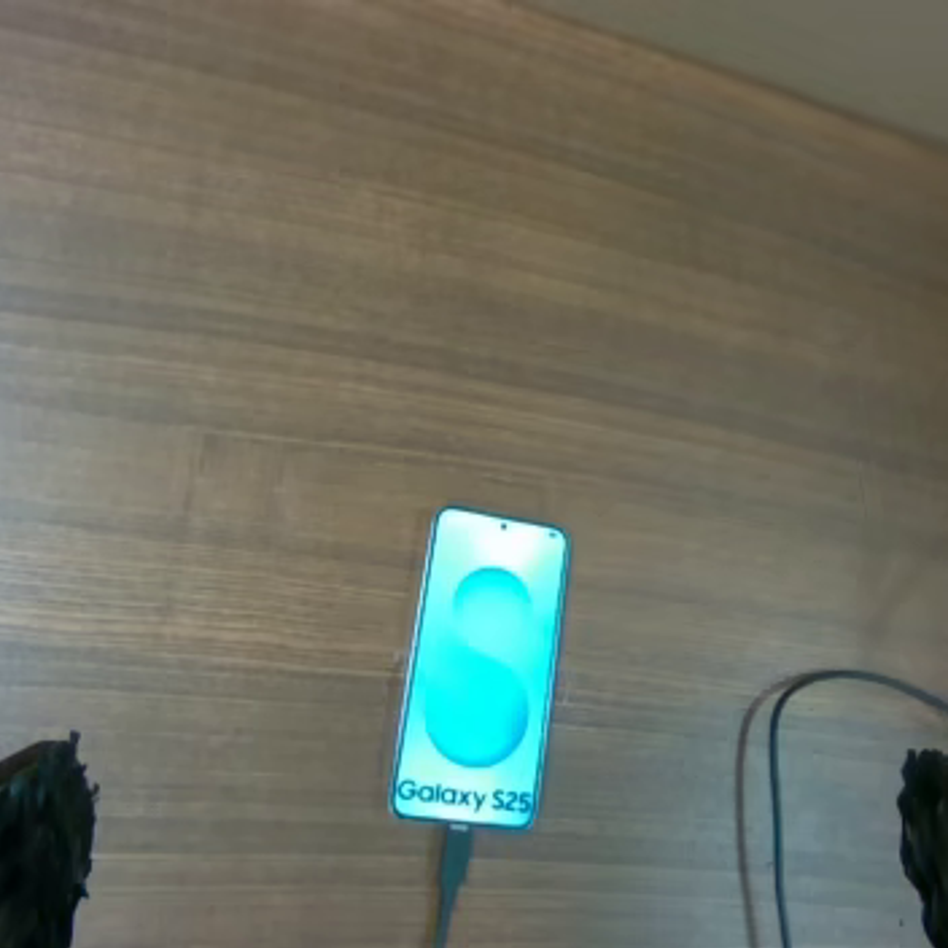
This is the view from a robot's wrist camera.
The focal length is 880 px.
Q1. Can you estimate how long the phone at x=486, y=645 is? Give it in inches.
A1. Around 5.7 inches

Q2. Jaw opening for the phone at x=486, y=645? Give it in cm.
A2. Around 7.0 centimetres

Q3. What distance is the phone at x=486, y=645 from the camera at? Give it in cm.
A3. Around 42.3 centimetres

